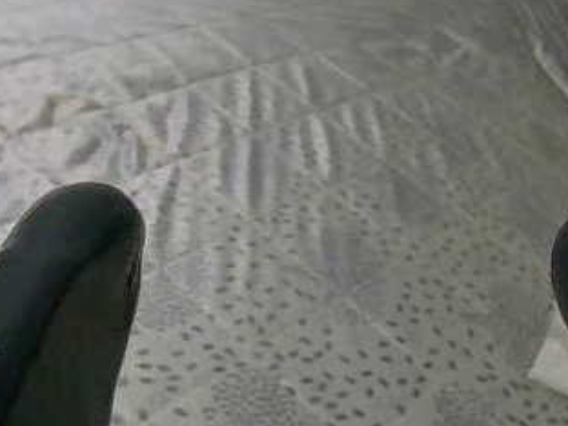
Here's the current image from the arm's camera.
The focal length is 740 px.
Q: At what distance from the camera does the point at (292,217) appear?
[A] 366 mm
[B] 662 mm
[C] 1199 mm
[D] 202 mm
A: B
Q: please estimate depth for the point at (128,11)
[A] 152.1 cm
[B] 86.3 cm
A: B
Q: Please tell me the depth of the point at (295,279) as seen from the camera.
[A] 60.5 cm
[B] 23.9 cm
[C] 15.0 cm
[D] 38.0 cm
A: A
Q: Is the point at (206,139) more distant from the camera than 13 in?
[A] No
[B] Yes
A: B
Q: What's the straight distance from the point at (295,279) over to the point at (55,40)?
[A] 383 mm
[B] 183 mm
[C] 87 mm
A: A
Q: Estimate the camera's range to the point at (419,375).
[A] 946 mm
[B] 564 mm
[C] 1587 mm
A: B
